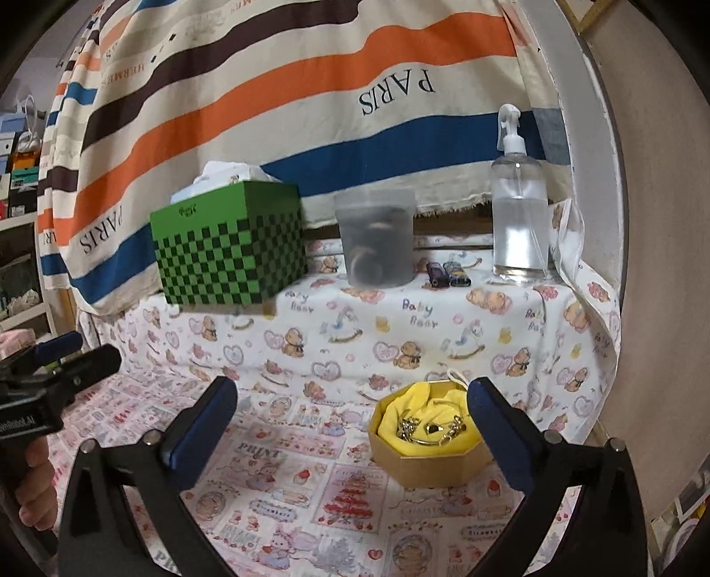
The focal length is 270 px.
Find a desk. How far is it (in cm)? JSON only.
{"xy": [311, 488], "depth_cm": 19.8}
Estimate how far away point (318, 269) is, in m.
0.396
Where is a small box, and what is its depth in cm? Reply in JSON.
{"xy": [433, 466], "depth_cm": 17.6}
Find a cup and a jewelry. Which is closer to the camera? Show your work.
Cup: at (376, 238), depth ≈ 27.5 cm
Jewelry: at (428, 429), depth ≈ 24.4 cm
Comparison: 24.4 < 27.5
Closer: jewelry
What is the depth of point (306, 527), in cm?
15.7
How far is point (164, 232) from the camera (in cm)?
28.1
